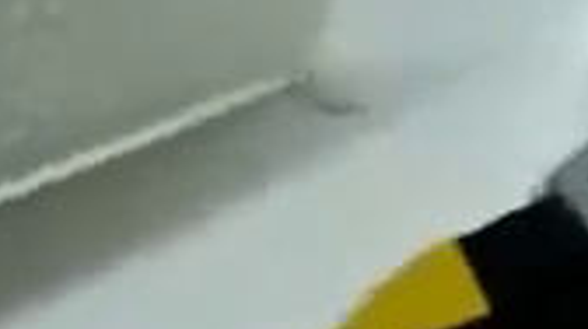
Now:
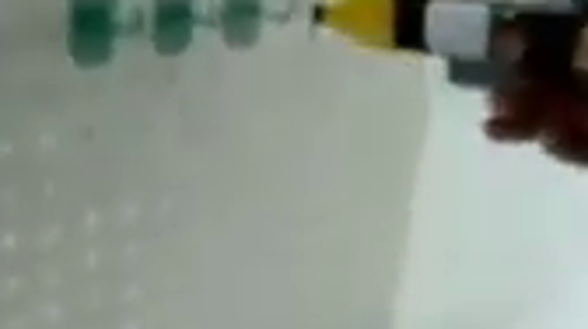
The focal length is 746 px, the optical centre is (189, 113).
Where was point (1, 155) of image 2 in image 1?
out of view
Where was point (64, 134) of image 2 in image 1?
out of view
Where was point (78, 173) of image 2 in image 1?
out of view
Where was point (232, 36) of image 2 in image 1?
out of view
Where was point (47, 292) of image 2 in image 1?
out of view
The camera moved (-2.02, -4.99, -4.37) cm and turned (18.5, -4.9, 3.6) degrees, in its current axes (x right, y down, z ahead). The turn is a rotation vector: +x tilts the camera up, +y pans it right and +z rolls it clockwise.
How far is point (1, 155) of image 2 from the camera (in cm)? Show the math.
In image 1: out of view, so can't triangulate
Estimated depth ≈ 36.1 cm
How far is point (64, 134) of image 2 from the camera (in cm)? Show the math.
In image 1: out of view, so can't triangulate
Estimated depth ≈ 38.1 cm
